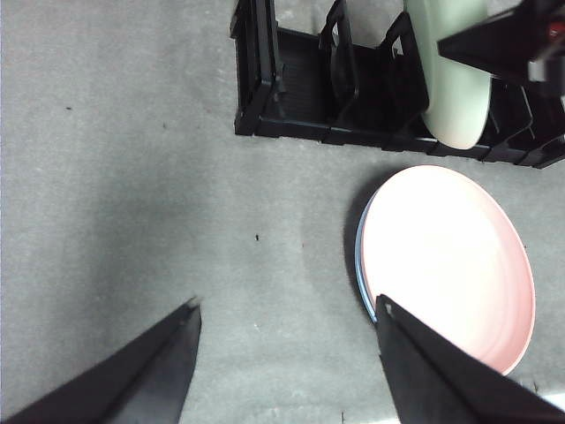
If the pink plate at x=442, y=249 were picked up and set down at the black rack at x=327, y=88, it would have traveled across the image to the left.
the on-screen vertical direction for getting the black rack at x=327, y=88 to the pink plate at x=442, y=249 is down
